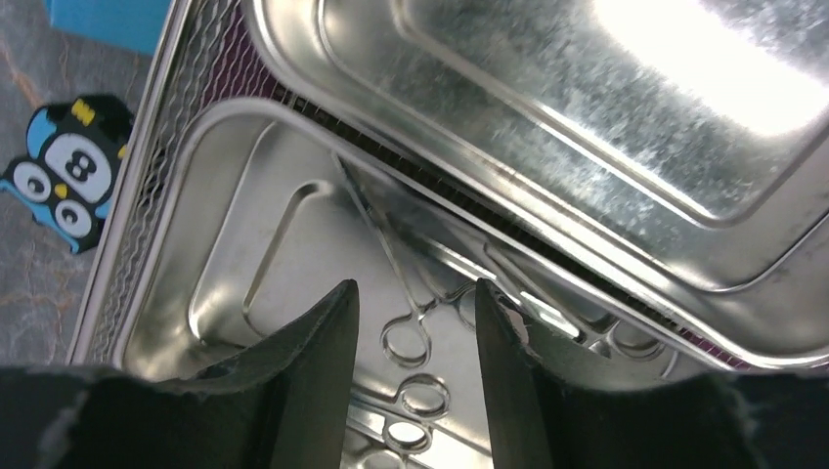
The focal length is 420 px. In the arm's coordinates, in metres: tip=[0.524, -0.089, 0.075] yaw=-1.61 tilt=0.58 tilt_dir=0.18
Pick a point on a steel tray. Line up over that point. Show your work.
Steel tray: at (623, 114)
Where the gripper would land: (432, 240)
Error right in the picture ≈ 0.078 m
Error up in the picture ≈ 0.056 m
Picture right, in the arm's axes = (cos(yaw), sin(yaw)) = (cos(-1.61), sin(-1.61)) = (-0.039, -0.999)
Picture up, in the arm's axes = (-sin(yaw), cos(yaw)) = (0.999, -0.039)
Move = error right × picture right + error up × picture up = 0.078 × (-0.039, -0.999) + 0.056 × (0.999, -0.039) = (0.053, -0.080) m
New position = tip + move = (0.524, -0.089) + (0.053, -0.080) = (0.577, -0.169) m
Length of the move = √(0.053² + (-0.080)²) = 0.096 m
Lined up to begin with (within 0.02 m)? 0.096 ≥ 0.02, so no
